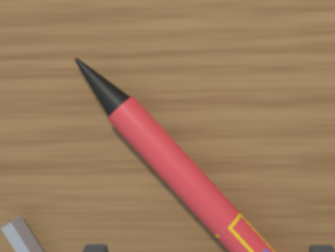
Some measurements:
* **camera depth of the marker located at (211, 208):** 14.8 cm
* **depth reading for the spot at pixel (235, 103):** 15.4 cm
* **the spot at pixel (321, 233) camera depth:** 15.5 cm
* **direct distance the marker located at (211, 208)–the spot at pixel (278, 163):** 2.7 cm
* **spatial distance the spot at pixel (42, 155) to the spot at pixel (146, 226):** 4.2 cm
